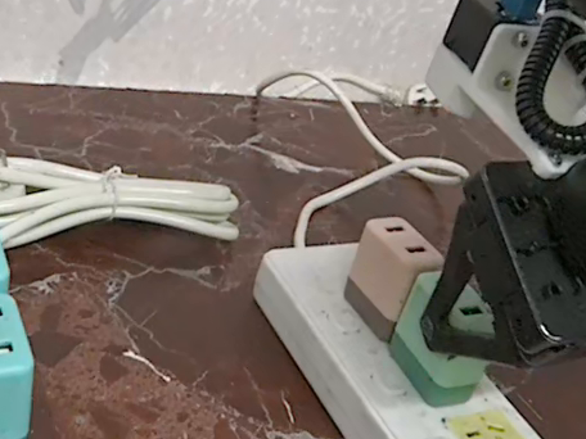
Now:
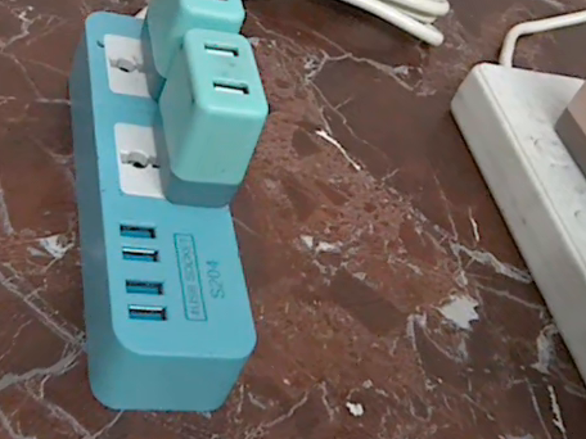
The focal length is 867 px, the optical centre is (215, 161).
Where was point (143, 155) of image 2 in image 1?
out of view
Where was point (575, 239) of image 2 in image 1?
[372, 401]
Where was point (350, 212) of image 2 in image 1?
[163, 427]
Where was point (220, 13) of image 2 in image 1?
out of view
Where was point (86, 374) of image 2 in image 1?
out of view
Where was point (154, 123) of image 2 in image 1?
out of view
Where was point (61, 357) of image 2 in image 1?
out of view
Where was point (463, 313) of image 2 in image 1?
out of view
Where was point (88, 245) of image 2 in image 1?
out of view
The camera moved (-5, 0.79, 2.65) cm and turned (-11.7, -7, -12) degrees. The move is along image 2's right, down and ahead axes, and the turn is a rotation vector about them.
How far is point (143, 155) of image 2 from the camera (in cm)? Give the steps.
Match in image 1: out of view, so can't triangulate
Estimated depth ≈ 32.5 cm
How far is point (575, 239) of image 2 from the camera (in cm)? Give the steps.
Match in image 1: (372, 401)
Lens distortion: small, but non-square pixels can throw off triangulation
Estimated depth ≈ 37.9 cm
